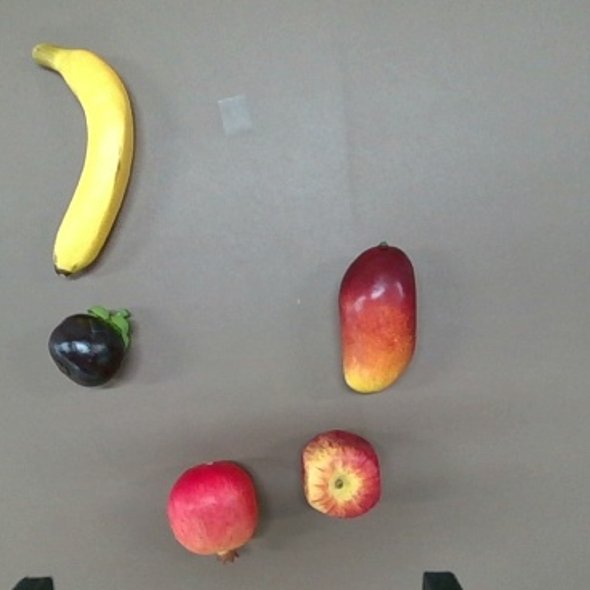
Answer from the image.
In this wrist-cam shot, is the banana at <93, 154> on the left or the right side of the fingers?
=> The banana at <93, 154>? left.
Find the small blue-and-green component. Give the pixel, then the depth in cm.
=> The camera can't see the small blue-and-green component from here.
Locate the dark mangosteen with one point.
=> <88, 348>
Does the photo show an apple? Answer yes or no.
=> yes
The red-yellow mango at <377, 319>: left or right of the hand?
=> My answer: right.
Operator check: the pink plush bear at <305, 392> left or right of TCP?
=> I can't tell, because I don't see any pink plush bear.
